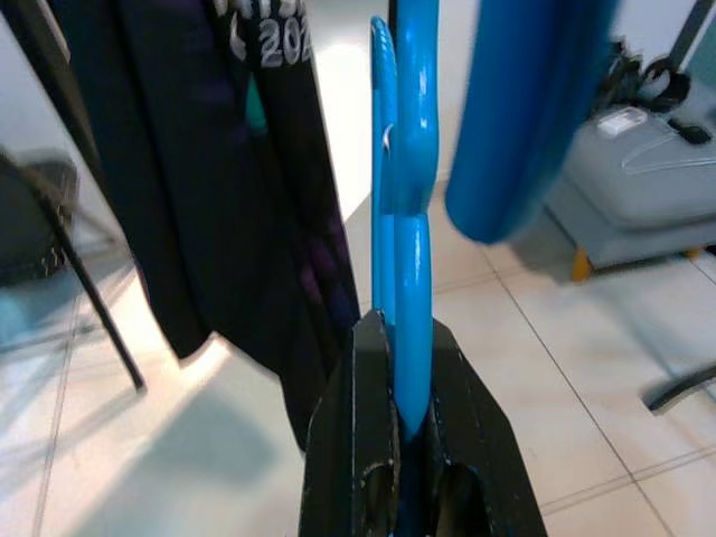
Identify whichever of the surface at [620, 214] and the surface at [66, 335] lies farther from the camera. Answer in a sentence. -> Ranking the surface at [620, 214] and the surface at [66, 335] by depth, the farther comes out as the surface at [66, 335].
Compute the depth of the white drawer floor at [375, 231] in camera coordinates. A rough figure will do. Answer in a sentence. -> I can't see the white drawer floor here.
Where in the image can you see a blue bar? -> [405, 223]
